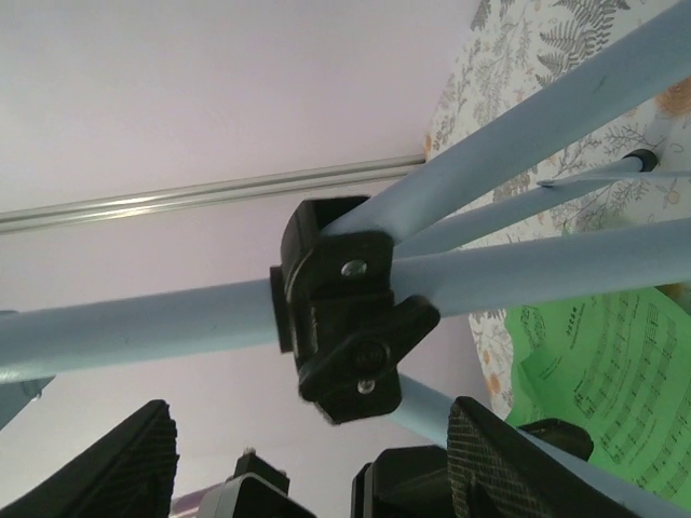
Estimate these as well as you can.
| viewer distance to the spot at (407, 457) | 182 millimeters. |
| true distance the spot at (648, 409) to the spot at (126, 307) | 425 millimeters. |
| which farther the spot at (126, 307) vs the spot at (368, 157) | The spot at (368, 157). |
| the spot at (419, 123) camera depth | 785 millimeters. |
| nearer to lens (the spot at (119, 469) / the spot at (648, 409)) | The spot at (119, 469). |
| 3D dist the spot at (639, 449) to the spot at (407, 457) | 330 millimeters. |
